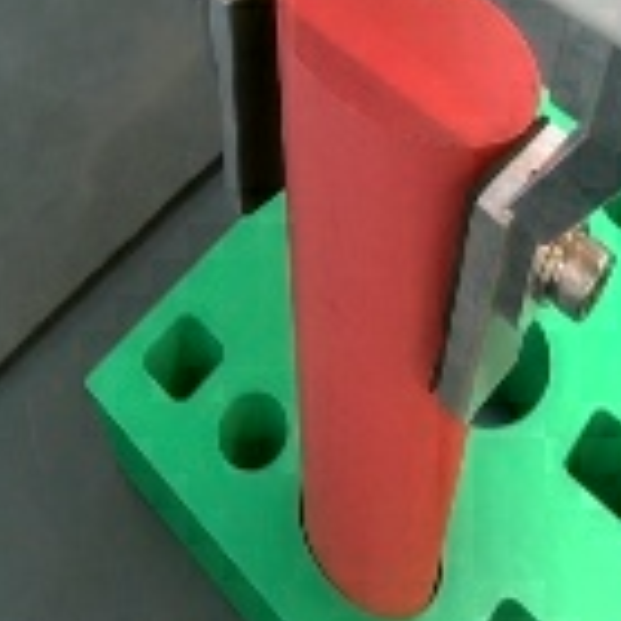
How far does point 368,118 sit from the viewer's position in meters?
0.117

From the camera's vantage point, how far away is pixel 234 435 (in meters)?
0.274

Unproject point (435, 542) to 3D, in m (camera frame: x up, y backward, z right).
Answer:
(-0.051, -0.201, 0.037)

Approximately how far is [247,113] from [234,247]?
15.5 cm

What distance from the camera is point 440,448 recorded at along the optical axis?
168mm

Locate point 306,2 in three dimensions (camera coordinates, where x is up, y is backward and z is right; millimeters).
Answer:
(42, -133, -1)

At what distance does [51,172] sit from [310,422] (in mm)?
225

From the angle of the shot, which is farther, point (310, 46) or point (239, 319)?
point (239, 319)

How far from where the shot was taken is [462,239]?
12.9 cm

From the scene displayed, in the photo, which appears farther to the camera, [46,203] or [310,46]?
[46,203]

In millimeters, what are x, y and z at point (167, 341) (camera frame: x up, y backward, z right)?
(-10, -288, -58)

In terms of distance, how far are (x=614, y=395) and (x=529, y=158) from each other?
16.8cm

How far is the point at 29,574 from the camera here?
11.39 inches

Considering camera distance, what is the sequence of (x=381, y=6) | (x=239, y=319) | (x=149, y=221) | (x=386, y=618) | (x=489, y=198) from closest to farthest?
(x=489, y=198), (x=381, y=6), (x=386, y=618), (x=239, y=319), (x=149, y=221)

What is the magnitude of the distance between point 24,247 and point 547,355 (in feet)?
0.806

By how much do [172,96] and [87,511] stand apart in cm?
17.4

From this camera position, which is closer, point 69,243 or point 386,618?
point 386,618

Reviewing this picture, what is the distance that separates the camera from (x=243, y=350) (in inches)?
10.95

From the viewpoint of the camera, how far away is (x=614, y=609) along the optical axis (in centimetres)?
21.9

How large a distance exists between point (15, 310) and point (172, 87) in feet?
0.395

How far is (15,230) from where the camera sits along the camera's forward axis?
0.343 metres

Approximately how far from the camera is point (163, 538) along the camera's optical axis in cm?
29.4

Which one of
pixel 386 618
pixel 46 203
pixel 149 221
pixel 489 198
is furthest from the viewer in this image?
pixel 149 221
